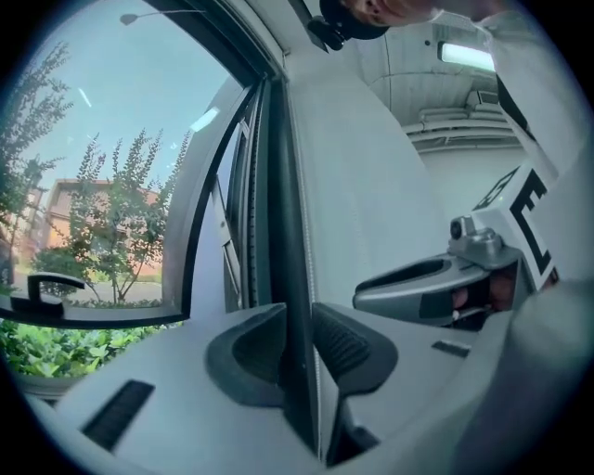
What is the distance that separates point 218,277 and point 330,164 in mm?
320

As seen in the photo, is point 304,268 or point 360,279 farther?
point 304,268

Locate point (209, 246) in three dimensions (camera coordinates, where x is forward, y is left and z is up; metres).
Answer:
(0.287, 0.202, -0.023)

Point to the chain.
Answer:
(311, 278)

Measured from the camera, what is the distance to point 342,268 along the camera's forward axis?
20.6cm

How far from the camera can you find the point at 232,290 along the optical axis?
0.238 meters

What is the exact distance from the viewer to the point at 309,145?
10.87 inches

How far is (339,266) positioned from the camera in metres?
0.209

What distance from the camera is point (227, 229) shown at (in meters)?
0.239

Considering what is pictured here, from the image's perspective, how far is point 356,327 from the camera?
6.6cm

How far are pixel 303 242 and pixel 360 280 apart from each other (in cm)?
10.9

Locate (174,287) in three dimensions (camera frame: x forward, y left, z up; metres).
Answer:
(0.243, 0.276, -0.114)

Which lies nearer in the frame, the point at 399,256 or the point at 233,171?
the point at 399,256

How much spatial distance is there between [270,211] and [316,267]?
123 millimetres

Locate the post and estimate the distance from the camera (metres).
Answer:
(284, 232), 0.219 metres

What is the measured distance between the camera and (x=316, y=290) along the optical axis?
0.215 m

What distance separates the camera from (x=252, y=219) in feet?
0.642

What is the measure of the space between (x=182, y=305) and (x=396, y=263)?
426 mm

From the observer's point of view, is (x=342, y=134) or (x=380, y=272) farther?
(x=342, y=134)
